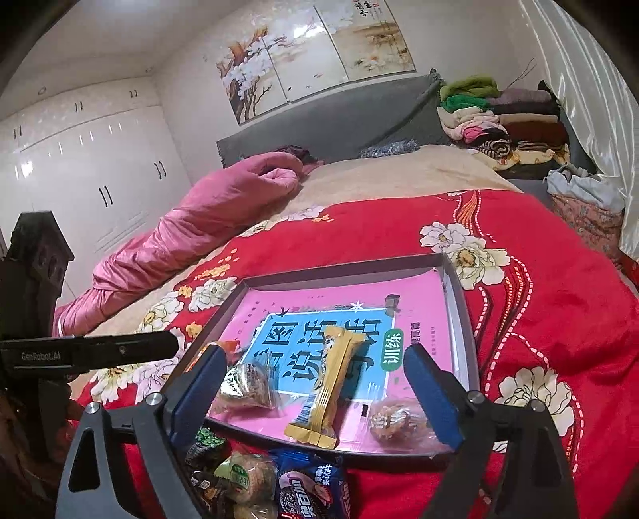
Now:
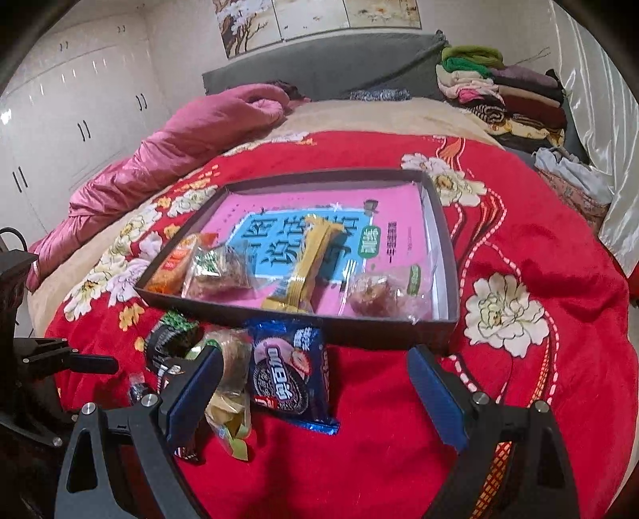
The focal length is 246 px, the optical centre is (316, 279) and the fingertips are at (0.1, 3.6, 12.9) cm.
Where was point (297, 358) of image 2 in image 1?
[319, 490]
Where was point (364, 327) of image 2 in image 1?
[384, 459]
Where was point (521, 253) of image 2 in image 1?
[549, 335]
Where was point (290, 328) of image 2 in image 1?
[312, 462]
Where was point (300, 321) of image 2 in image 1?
[321, 458]
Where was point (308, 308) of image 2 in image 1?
[330, 433]
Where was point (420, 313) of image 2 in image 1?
[437, 446]
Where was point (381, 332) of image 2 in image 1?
[401, 460]
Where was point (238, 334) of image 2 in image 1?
[263, 463]
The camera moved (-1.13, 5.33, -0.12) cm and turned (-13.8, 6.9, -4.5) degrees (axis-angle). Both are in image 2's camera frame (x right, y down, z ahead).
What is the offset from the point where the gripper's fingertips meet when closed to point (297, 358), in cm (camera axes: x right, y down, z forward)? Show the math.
In image 1: (319, 490)
Lens distortion: too large to triangulate
Depth ≈ 13.7 cm
Right of the camera ≈ -1.1 cm
Down from the camera ≈ 4.6 cm
Offset = (right, down, depth) - fingertips = (-1.1, 4.6, 13.7) - (0.1, 3.6, 12.9) = (-1.2, 1.0, 0.8) cm
Between the fingers? maybe
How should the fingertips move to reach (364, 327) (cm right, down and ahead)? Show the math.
In image 1: (384, 459)
Lens distortion: too large to triangulate
Depth ≈ 14.6 cm
Right of the camera ≈ 2.9 cm
Down from the camera ≈ 3.0 cm
Offset = (right, down, depth) - fingertips = (2.9, 3.0, 14.6) - (0.1, 3.6, 12.9) = (2.8, -0.6, 1.7) cm
Between the fingers? no
